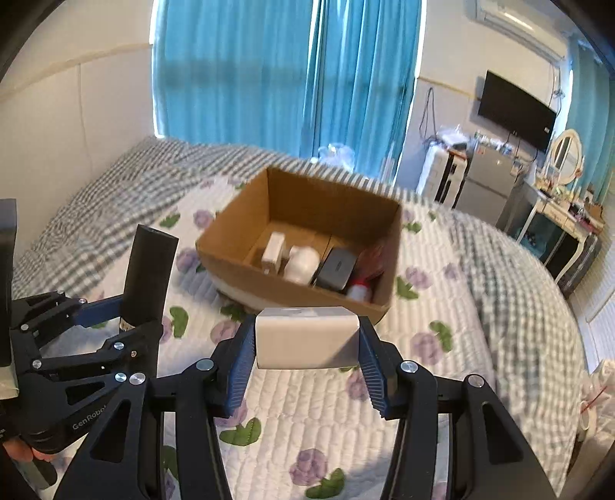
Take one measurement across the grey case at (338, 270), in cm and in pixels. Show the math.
Physical size ≈ 4.1 cm
Opposite edges: (322, 263), (350, 276)
Size in the image = sqrt((350 - 322)^2 + (276 - 263)^2) = 31 px
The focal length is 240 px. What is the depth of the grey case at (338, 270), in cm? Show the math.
Distance from the camera = focal length * physical size / size in the image = 240 * 4.1 / 31 = 31.7 cm
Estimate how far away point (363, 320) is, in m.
0.109
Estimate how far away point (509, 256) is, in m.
0.356
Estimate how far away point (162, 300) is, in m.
0.144
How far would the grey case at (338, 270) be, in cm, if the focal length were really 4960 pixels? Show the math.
Distance from the camera = focal length * physical size / size in the image = 4960 * 4.1 / 31 = 656.0 cm
